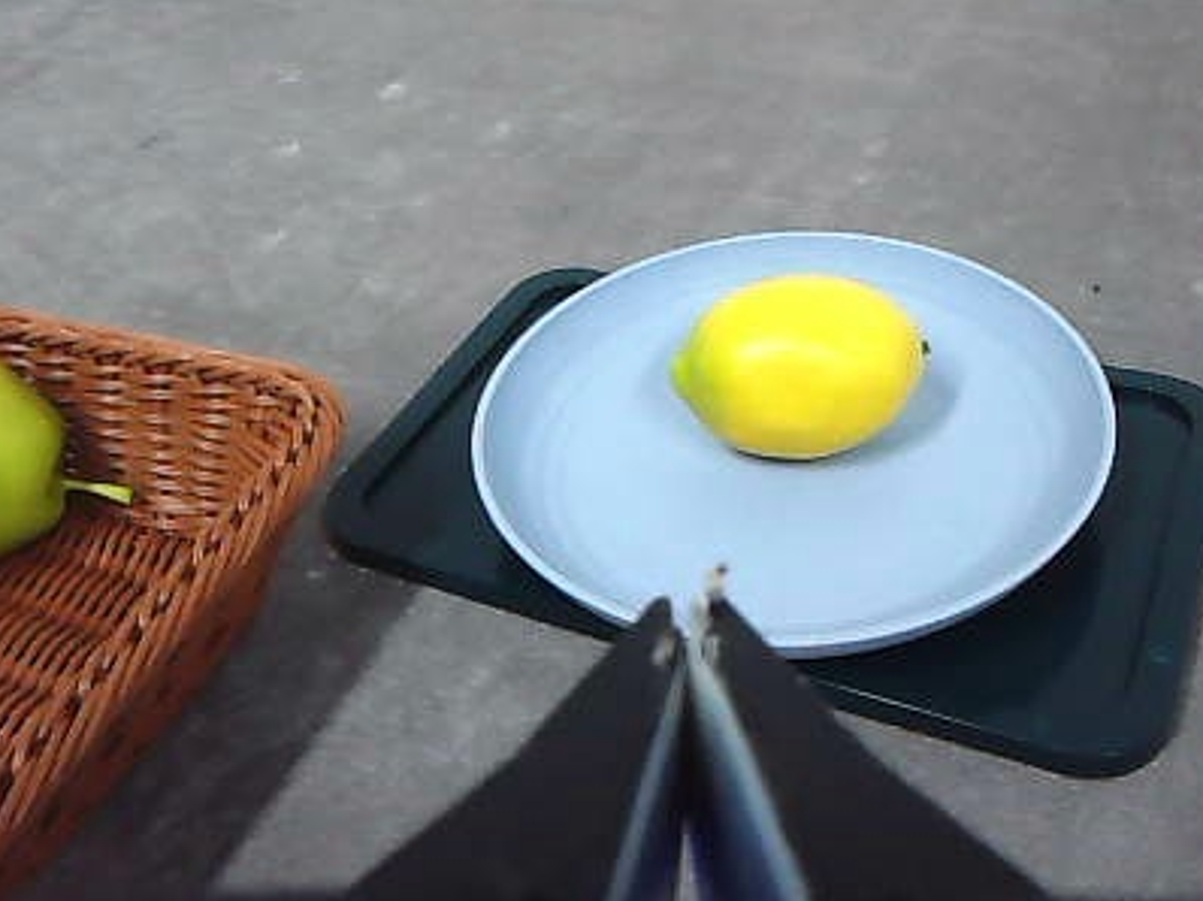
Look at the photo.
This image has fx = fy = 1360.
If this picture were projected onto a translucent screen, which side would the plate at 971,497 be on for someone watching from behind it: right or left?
Left
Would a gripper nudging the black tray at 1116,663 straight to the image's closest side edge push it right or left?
Right
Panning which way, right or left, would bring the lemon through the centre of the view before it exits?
Right
